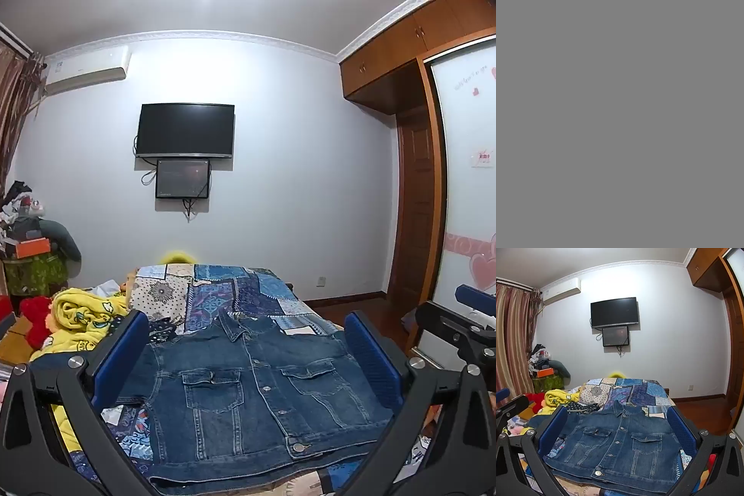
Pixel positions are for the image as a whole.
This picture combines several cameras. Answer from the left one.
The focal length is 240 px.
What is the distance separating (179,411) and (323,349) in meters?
0.41

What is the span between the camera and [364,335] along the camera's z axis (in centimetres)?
8.9

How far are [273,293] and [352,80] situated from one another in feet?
6.61

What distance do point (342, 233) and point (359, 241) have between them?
22.5cm

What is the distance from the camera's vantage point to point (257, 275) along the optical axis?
1.12 metres

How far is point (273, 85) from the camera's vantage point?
5.383ft

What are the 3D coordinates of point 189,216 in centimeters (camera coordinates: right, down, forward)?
(-44.1, -24.0, 171.8)

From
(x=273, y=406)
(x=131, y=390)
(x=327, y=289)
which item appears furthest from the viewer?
(x=327, y=289)

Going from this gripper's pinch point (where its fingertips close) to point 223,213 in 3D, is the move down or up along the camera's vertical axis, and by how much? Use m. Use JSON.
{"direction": "up", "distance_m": 0.300}

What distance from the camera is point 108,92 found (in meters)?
1.35

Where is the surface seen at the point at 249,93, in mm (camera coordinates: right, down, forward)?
(19, -1256, 1616)

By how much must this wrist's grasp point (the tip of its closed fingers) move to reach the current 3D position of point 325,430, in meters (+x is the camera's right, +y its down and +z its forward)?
(0.118, 0.238, 0.125)

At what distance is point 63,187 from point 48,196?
191 mm

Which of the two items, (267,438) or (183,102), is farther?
(183,102)

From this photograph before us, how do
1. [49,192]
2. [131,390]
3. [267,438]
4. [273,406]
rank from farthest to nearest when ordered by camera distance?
[49,192]
[131,390]
[273,406]
[267,438]

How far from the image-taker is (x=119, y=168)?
1520mm

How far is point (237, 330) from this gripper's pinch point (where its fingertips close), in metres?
0.53

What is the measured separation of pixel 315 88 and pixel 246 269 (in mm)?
1775

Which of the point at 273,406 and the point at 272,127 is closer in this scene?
the point at 273,406

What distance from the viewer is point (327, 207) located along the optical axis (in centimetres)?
195.2

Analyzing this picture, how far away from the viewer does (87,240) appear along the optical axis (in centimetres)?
155.8

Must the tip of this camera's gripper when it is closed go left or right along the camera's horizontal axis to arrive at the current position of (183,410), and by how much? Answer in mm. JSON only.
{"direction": "left", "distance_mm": 118}

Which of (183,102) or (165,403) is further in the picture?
(183,102)

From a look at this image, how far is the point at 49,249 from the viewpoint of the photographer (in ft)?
3.83

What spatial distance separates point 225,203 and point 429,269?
4.888ft

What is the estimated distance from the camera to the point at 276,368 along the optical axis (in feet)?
1.62

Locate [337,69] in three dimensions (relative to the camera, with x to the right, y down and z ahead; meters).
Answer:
(0.898, -1.779, 1.708)
